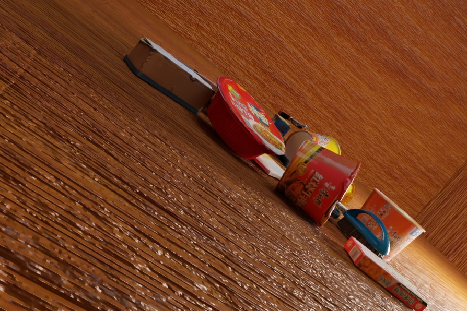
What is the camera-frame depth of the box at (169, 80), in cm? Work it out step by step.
Edge pixels: (131, 49), (207, 103)
Real span across the line of sight ≈ 17.8 cm
Apparent span = √((207 − 131)² + (103 − 49)²) = 93 px
Focal length ≈ 480 px
Distance from the camera = focal length × real span ÷ apparent span = 480 × 17.8 ÷ 93 = 91.9 cm
